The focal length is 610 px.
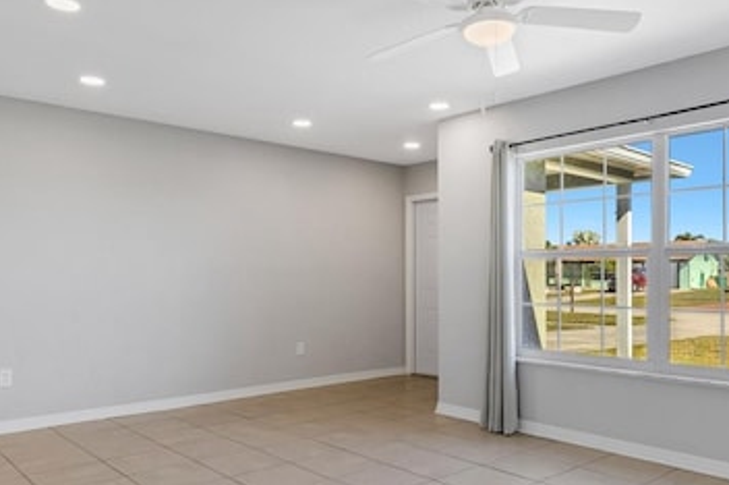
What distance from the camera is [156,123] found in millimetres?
5628

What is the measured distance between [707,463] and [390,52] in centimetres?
302

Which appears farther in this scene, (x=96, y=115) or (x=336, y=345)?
(x=336, y=345)

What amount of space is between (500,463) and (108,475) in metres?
2.42

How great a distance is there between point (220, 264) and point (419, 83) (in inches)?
108

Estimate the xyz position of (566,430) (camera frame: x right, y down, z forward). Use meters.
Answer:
(1.47, 1.36, 4.28)

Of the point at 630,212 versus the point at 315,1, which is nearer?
the point at 315,1

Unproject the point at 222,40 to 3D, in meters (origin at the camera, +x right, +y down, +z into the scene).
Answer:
(-0.82, -1.17, 3.65)

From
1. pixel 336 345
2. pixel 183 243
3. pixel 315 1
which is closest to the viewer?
pixel 315 1

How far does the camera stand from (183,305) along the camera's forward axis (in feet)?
18.7

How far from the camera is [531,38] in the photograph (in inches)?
138

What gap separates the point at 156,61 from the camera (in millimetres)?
4024

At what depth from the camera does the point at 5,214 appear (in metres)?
4.84

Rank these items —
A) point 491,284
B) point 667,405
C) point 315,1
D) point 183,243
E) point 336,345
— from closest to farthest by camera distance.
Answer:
point 315,1 < point 667,405 < point 491,284 < point 183,243 < point 336,345

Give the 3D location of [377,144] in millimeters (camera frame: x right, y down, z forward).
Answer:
(153, -1007, 6350)

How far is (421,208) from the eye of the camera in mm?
7411

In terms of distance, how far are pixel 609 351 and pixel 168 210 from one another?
3947mm

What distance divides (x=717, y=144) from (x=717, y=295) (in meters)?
0.94

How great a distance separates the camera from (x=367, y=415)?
5220 mm

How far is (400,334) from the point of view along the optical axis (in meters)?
7.37

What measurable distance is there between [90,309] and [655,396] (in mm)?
4413

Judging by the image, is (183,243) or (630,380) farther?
(183,243)

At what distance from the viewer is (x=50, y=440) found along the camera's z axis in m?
4.54
